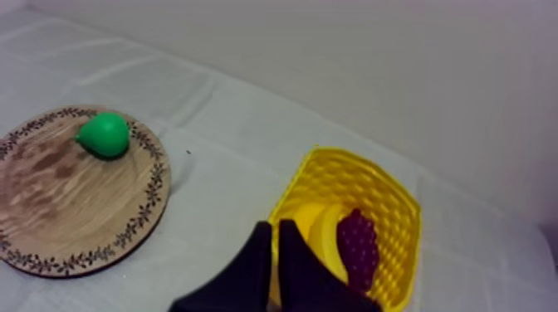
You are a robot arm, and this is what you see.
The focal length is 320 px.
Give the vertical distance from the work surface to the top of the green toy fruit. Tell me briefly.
Its top is 5.6 centimetres up.
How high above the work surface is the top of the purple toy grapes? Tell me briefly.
It reaches 4.8 centimetres.
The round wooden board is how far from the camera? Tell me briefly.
It's about 34.1 centimetres away.
